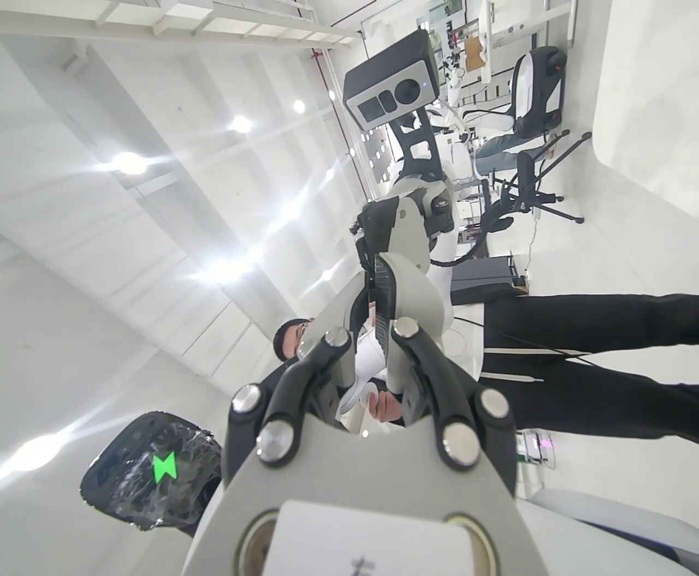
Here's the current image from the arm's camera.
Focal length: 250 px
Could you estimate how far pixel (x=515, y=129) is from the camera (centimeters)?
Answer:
247 centimeters
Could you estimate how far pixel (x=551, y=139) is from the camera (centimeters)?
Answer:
234 centimeters
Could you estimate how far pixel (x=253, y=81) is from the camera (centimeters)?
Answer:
485 centimeters
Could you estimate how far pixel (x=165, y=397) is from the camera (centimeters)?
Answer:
400 centimeters
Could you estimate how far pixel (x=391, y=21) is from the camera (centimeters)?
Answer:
542 centimeters
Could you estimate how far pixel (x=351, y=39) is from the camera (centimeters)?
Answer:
594 centimeters
